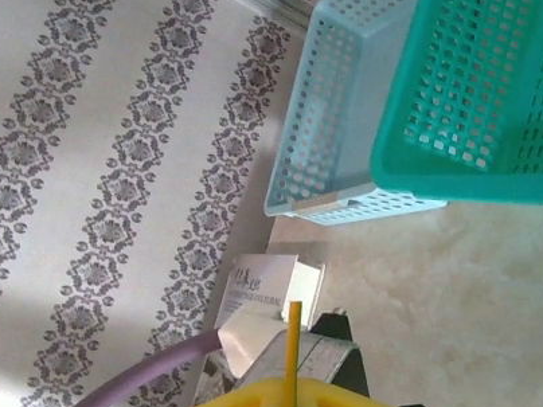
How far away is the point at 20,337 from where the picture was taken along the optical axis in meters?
0.66

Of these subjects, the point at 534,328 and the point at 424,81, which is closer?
the point at 534,328

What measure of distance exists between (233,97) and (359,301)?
41.3 centimetres

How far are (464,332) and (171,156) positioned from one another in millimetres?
492

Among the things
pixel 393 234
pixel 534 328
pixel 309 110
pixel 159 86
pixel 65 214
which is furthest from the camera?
pixel 159 86

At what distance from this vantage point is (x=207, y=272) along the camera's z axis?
0.78 meters

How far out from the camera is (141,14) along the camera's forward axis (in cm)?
75.3

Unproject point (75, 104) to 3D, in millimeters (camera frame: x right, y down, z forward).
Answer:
(-260, -132, 706)

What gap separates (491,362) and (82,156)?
55.5 cm

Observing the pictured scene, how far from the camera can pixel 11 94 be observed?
66.9cm

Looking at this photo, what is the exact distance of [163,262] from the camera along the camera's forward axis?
0.75m

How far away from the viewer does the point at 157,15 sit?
0.77m

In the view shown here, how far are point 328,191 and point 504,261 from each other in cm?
27.2

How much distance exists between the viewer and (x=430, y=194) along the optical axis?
33.8cm

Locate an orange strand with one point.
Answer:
(292, 363)

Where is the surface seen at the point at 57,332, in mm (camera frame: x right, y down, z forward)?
(-275, 165, 679)

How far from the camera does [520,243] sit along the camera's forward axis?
39.0 cm

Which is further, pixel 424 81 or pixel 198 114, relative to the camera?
pixel 198 114
